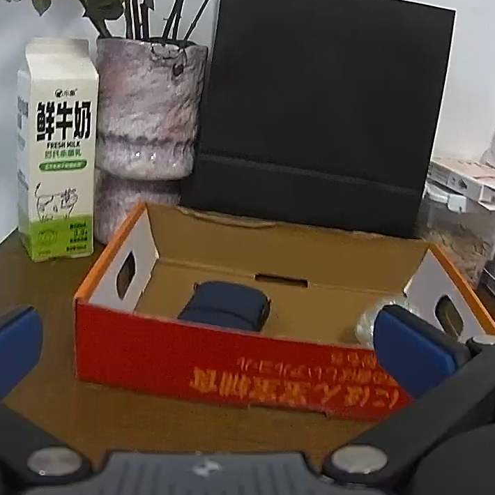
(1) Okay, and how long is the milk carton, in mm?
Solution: 231 mm.
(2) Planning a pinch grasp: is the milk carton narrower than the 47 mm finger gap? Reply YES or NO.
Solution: NO.
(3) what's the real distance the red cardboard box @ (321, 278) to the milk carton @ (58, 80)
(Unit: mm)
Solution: 347 mm.
